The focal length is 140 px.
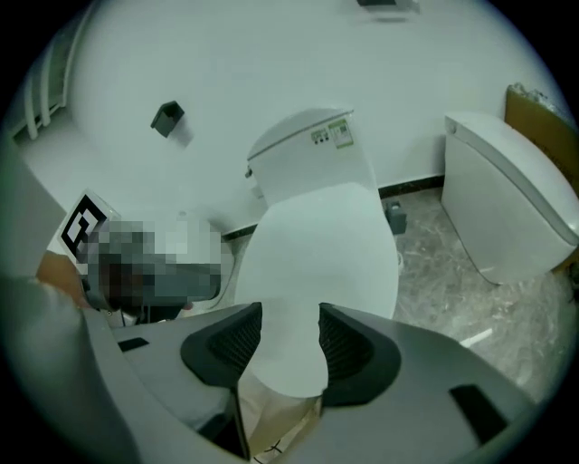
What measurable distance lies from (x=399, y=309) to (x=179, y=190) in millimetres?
1630

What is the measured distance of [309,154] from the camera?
14.55 inches

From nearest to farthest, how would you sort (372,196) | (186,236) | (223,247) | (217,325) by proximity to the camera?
(217,325) → (372,196) → (186,236) → (223,247)

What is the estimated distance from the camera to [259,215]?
1.079m

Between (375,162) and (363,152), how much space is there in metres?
0.454

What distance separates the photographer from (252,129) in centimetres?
58.5

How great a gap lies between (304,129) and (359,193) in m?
0.232

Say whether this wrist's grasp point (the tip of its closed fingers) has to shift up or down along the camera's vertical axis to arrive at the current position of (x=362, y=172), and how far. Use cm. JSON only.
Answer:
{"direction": "up", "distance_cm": 22.3}

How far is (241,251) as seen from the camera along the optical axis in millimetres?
1179

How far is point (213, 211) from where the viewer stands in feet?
3.633

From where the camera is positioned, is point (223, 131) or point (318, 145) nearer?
point (318, 145)

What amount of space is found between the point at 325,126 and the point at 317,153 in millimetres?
80

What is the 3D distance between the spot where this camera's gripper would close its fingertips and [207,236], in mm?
972

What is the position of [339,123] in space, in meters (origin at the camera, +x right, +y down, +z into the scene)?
(0.127, -0.278, 0.283)

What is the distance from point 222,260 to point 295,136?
3.146 feet

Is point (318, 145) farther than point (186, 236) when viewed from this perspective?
No

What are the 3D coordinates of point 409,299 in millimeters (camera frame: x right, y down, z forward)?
(492, 276, 421)

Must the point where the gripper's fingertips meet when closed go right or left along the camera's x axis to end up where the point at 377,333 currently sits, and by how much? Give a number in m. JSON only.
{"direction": "right", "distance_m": 0.046}

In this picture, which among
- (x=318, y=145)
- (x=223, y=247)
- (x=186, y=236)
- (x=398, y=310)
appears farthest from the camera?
(x=223, y=247)

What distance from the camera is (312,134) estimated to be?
328 millimetres

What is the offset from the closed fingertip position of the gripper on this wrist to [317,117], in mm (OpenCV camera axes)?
(80, -355, 185)

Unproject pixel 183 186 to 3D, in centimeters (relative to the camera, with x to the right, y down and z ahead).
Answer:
(-86.8, -37.6, 91.0)

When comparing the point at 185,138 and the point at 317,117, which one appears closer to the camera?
the point at 317,117

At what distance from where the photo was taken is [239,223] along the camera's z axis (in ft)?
3.908

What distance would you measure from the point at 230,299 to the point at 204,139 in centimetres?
109.9

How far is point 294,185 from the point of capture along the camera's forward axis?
0.448 m

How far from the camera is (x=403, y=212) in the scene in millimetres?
273
